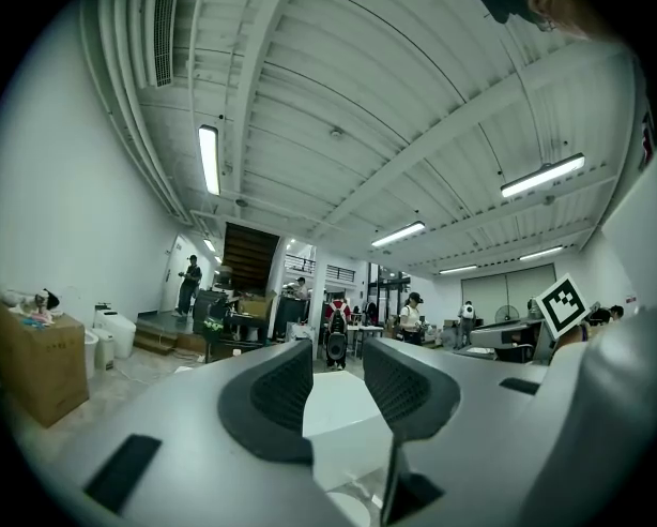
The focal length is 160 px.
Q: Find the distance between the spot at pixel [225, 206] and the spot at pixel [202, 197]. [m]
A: 0.48
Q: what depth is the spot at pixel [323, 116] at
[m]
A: 1.23
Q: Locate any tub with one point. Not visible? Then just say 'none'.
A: [334, 411]
